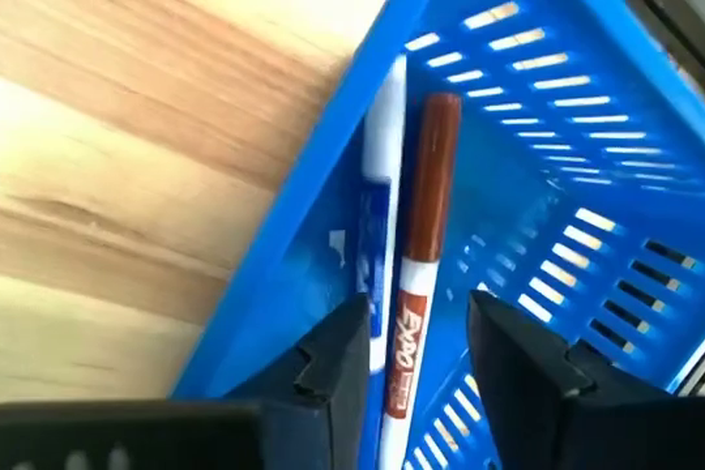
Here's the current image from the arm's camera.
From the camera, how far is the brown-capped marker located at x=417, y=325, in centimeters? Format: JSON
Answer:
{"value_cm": 12.6}
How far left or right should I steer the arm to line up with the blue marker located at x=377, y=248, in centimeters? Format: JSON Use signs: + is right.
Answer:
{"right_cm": -1.2}
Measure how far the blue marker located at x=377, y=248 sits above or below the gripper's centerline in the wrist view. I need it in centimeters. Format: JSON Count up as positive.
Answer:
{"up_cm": 1.3}
